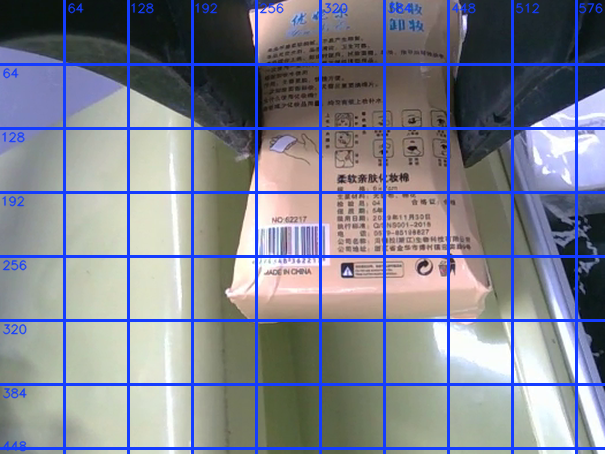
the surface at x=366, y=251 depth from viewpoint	11.4 cm
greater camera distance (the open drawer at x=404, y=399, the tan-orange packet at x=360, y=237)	the open drawer
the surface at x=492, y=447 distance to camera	20.2 cm
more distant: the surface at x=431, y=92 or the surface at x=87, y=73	the surface at x=87, y=73
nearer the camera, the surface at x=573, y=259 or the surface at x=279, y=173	the surface at x=279, y=173
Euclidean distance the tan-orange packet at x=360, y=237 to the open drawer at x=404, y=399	13.6 cm
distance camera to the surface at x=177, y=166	18.3 cm
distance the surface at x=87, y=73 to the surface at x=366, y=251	60.9 cm
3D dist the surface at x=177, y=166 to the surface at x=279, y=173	7.1 cm
